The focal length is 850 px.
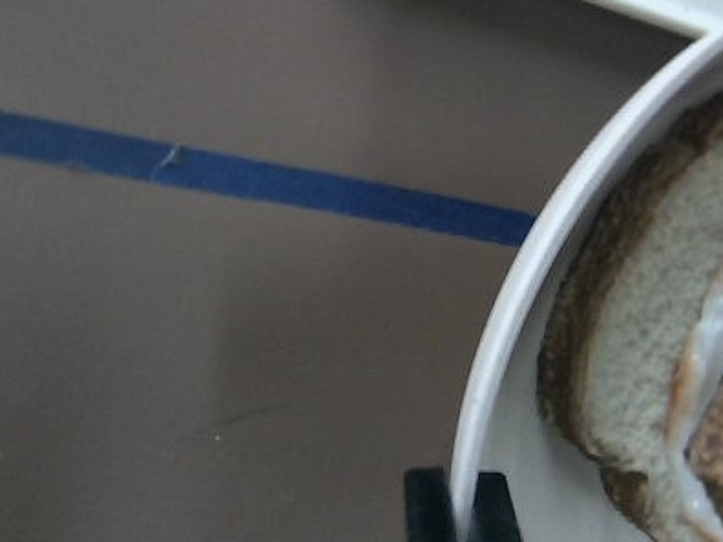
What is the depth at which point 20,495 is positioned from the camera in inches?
8.42

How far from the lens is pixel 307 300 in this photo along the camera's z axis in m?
0.22

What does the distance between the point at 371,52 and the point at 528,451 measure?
105 millimetres

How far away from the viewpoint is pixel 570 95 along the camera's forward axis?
232mm

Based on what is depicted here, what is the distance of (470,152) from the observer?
0.23 metres

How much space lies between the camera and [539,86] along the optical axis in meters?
0.23

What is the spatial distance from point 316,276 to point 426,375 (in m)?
0.04

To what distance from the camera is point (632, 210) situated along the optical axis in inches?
6.66

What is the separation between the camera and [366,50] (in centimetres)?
21.4

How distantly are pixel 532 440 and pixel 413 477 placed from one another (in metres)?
0.04

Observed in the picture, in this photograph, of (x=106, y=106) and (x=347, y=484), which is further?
(x=347, y=484)

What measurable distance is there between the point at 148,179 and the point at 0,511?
0.09m

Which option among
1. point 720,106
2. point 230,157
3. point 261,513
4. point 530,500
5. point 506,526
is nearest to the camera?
point 506,526

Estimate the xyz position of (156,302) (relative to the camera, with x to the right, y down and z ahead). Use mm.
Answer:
(-51, 8, 213)

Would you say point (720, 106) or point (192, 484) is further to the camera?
point (192, 484)

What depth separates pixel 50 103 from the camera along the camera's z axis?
7.74 inches

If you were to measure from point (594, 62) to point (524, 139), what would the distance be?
0.03 meters

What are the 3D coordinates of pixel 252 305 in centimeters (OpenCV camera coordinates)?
(-2.8, 0.9, 22.0)

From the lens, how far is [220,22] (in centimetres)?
20.3

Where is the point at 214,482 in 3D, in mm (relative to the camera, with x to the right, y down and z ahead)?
(-38, 55, 227)

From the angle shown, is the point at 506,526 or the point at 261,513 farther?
the point at 261,513

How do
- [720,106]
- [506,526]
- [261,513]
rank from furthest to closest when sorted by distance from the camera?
[261,513]
[720,106]
[506,526]

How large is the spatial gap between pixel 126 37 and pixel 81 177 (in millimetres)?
35
